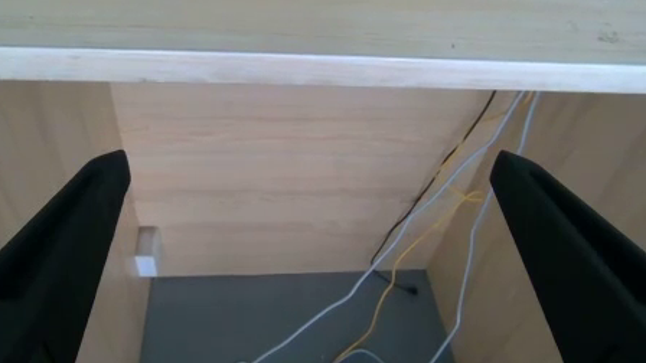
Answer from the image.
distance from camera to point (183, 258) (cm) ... 111.6
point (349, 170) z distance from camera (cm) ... 98.7
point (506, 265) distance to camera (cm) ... 95.2
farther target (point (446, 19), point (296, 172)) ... point (296, 172)
